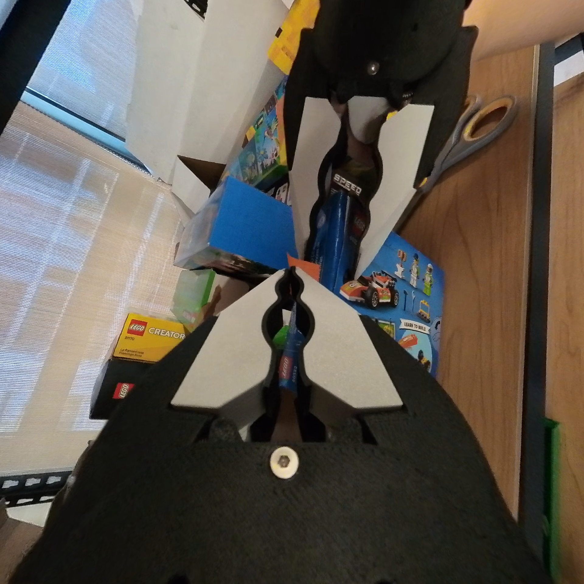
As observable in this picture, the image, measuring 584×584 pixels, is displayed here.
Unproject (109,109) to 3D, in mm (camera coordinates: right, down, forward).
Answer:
(-448, -447, 600)

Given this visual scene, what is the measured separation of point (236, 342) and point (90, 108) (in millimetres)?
811

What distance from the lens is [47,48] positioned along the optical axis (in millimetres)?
527

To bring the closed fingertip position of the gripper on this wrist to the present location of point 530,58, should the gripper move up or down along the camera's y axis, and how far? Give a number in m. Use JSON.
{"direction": "up", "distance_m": 0.226}

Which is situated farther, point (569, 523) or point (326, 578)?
point (569, 523)

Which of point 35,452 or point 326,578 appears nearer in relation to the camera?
point 326,578

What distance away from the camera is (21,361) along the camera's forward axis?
47.2cm

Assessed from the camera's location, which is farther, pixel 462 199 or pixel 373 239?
pixel 462 199

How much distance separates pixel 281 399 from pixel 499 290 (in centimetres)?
35.1

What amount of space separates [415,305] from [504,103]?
0.239 meters

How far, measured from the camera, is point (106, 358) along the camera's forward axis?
352 millimetres

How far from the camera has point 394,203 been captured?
14.4 cm

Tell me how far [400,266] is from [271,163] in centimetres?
21.0

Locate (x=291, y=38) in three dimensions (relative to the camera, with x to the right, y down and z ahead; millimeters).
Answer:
(0, -350, 338)

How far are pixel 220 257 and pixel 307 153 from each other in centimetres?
15.6

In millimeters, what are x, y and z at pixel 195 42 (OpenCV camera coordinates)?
(-141, -363, 356)

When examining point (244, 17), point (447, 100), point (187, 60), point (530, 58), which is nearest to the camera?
point (447, 100)

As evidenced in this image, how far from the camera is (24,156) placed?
19.30 inches

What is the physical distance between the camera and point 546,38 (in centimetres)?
18.8

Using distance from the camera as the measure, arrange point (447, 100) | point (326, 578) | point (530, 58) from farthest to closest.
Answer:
point (530, 58)
point (447, 100)
point (326, 578)

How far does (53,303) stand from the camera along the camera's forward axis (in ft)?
1.668

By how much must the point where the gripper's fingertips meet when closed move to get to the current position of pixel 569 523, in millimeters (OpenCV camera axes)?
(518, 446, 304)

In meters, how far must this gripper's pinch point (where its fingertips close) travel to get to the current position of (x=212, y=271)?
0.199

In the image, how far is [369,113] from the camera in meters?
0.154

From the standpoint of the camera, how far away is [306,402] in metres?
0.078

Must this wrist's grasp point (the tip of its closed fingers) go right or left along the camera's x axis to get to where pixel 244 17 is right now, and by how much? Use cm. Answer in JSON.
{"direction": "left", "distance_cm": 6.3}

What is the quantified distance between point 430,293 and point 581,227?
24.93 inches
